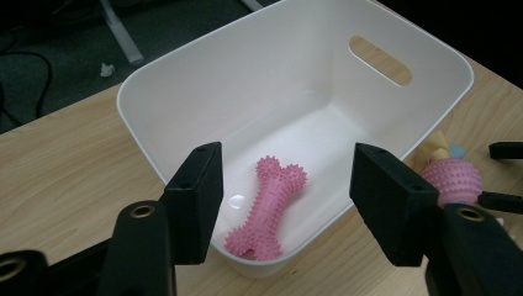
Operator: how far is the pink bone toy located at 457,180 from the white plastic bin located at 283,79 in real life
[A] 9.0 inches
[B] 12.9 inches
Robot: A
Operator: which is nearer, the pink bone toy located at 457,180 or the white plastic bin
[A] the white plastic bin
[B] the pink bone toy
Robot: B
